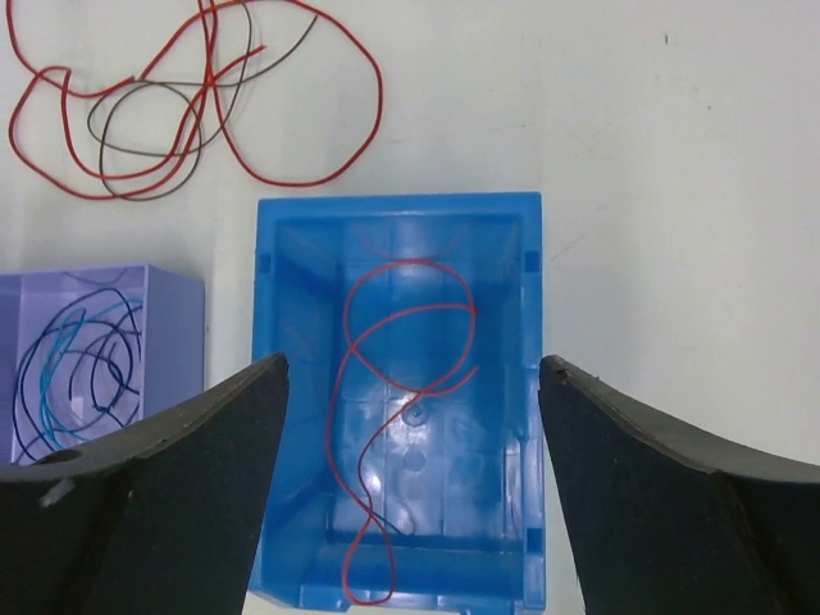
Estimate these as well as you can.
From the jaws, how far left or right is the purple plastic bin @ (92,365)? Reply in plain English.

The sideways correction needed to align the end effector with the purple plastic bin is 25.2 cm to the left.

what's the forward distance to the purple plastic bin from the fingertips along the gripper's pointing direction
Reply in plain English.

Moving straight along its axis, the tool tip reaches the level of the purple plastic bin after 13.0 cm.

